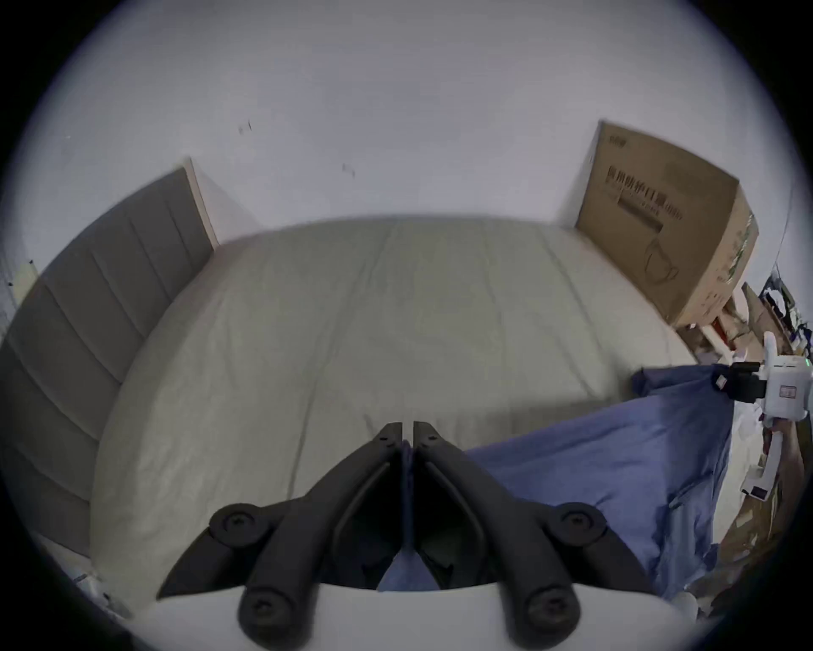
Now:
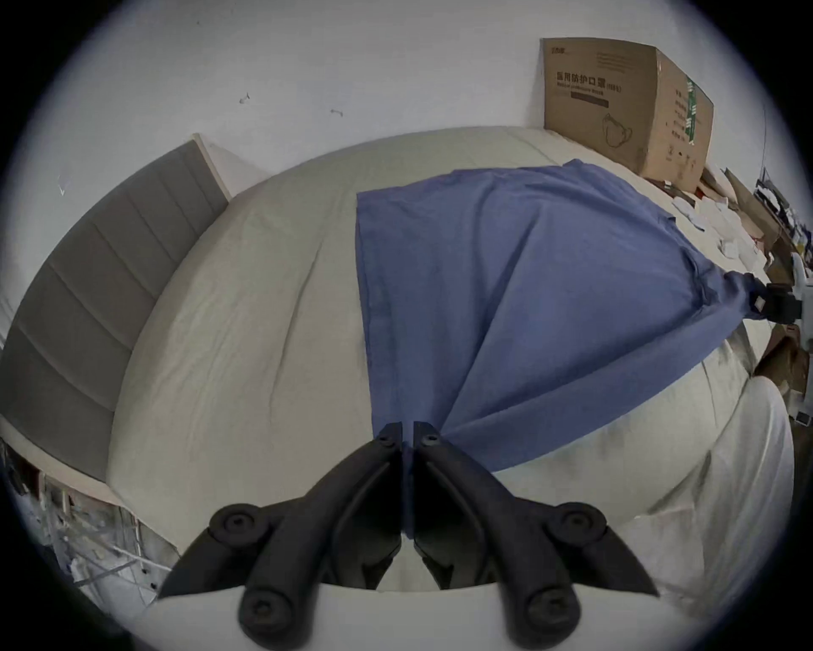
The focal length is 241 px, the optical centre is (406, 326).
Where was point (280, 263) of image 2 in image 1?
[246, 472]
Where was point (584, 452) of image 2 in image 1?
out of view
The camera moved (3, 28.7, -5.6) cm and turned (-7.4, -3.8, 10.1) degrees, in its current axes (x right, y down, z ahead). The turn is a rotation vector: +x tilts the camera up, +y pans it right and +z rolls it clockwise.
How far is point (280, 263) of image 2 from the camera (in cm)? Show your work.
Same point in image 1: (246, 472)
Lens distortion: too large to triangulate
Depth by eye ≈ 32.6 cm
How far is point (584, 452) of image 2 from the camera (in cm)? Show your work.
Same point in image 1: out of view, so can't triangulate
Depth by eye ≈ 12.4 cm
